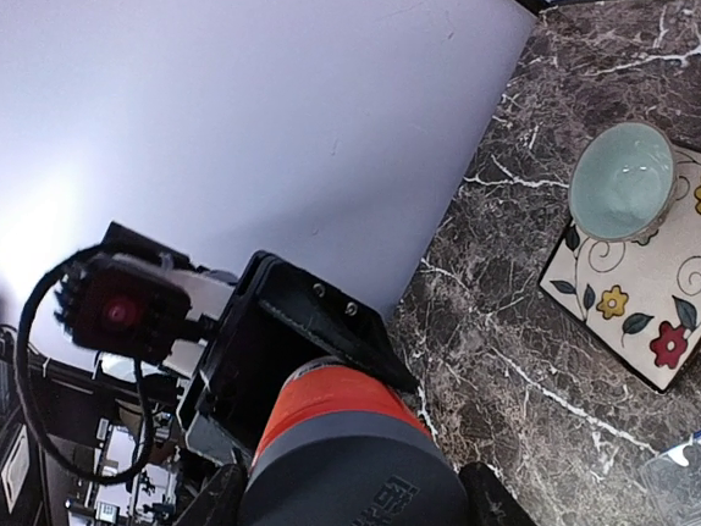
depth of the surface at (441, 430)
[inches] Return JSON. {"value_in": 21.0}
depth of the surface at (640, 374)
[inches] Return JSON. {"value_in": 11.5}
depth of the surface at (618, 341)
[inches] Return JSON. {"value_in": 12.9}
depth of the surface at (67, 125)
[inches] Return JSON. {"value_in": 22.0}
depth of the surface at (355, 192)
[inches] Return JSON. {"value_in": 28.0}
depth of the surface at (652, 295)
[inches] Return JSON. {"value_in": 12.3}
